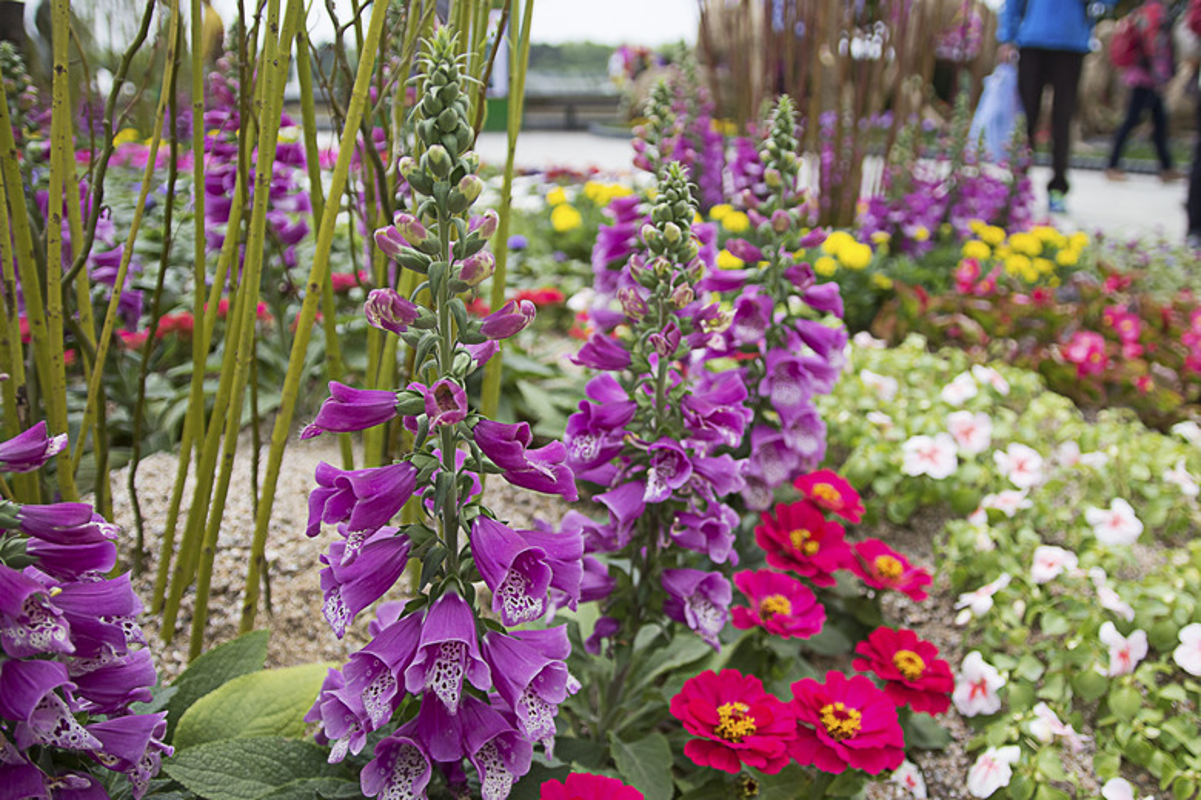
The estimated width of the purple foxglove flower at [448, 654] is 1.0 in.
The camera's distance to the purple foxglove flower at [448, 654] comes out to 19.0 in.
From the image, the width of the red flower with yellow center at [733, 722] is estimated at 2.1 in.
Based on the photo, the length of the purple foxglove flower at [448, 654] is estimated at 1.8 in.
